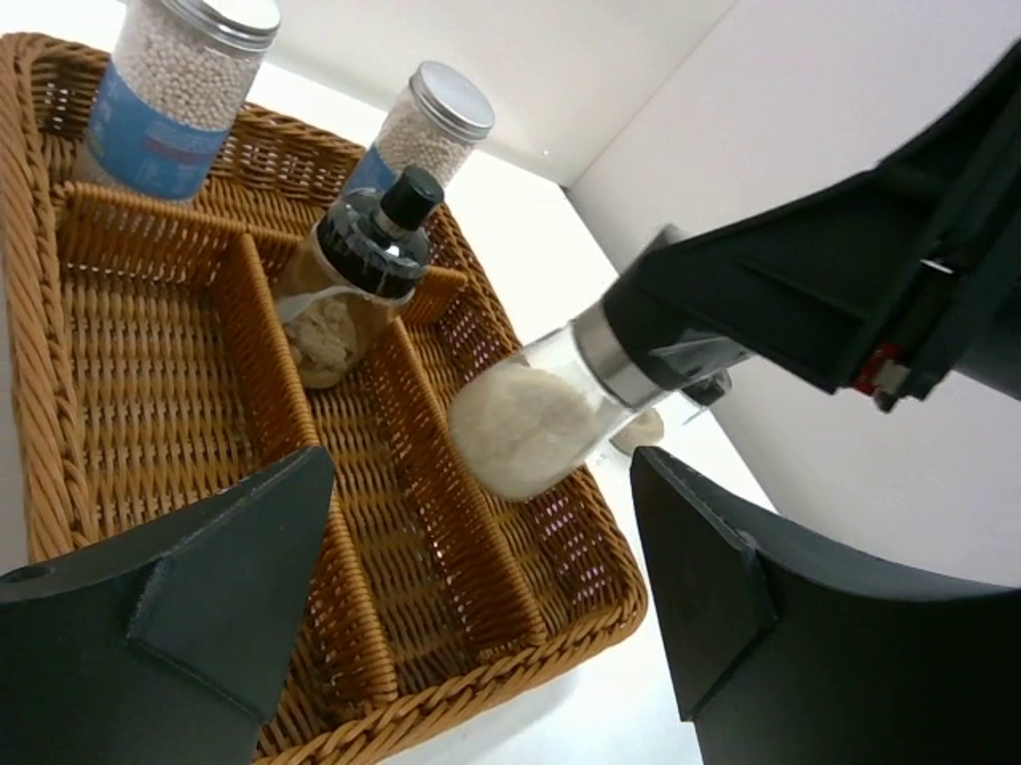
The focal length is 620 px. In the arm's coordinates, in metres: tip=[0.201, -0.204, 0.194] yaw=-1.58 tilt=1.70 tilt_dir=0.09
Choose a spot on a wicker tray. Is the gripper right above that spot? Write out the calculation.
Wicker tray: at (455, 598)
Spot straight below the gripper: (216, 701)
Gap right in the image ≈ 0.103 m
Gap up in the image ≈ 0.079 m
Image right, in the arm's axes = (cos(yaw), sin(yaw)) = (cos(-1.58), sin(-1.58)) = (-0.009, -1.000)
Image up, in the arm's axes = (-sin(yaw), cos(yaw)) = (1.000, -0.009)
Move = gap right × image right + gap up × image up = 0.103 × (-0.009, -1.000) + 0.079 × (1.000, -0.009) = (0.078, -0.104) m
Target = tip + move = (0.201, -0.204) + (0.078, -0.104) = (0.279, -0.308) m
Length of the move = √(0.078² + (-0.104)²) = 0.130 m
Lined up (within 0.02 m)? 0.130 ≥ 0.02, so no
